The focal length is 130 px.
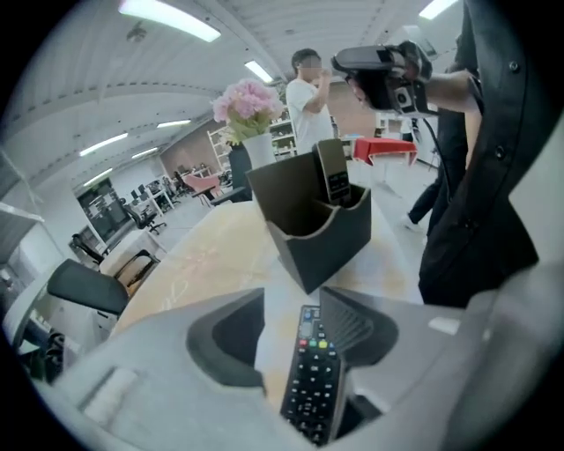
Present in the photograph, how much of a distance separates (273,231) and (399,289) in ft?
0.644

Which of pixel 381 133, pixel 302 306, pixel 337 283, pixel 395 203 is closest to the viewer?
pixel 302 306

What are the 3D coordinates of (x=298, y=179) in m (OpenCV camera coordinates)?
(0.012, -0.059, 0.171)

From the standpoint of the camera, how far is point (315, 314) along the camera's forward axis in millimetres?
139

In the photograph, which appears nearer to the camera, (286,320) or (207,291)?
(286,320)

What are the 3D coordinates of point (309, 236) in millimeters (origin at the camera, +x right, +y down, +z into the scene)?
(23, 14, 147)

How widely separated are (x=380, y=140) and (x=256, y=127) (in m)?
2.088

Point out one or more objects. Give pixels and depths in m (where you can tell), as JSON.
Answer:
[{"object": "dark holder", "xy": [322, 237], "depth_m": 0.155}, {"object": "beige cloth-covered counter", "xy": [197, 261], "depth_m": 0.285}, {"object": "black remote control", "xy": [313, 379]}]

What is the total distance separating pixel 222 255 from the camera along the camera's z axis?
0.932ft

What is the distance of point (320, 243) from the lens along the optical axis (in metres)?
0.157

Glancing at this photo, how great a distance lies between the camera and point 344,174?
6.91 inches

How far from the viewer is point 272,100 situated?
0.559 ft

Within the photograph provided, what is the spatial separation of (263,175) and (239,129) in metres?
0.137

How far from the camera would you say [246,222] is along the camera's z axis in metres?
0.385

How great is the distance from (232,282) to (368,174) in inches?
132.73

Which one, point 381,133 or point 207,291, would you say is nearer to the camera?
point 207,291

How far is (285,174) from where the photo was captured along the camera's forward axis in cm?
16.1

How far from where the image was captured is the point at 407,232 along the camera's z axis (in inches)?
46.77
